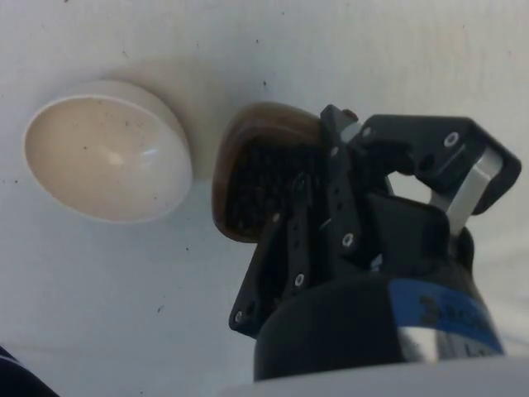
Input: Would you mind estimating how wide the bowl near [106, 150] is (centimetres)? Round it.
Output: Approximately 12 cm
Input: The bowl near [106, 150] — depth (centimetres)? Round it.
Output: Approximately 41 cm
